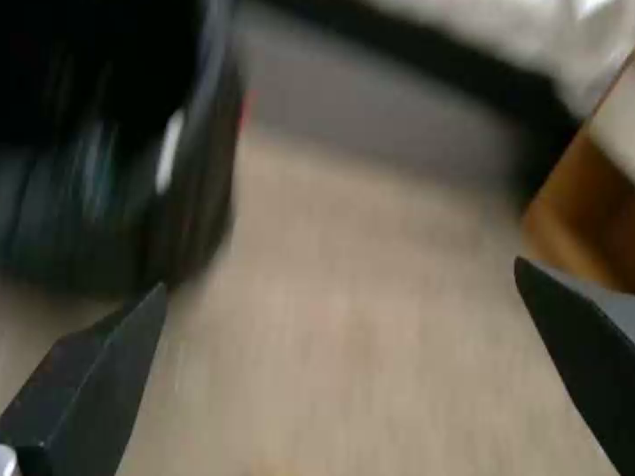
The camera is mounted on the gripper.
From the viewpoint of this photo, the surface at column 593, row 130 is 107.9 centimetres away.
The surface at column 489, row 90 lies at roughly 104.4 centimetres from the camera.
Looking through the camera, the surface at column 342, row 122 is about 93.5 centimetres away.
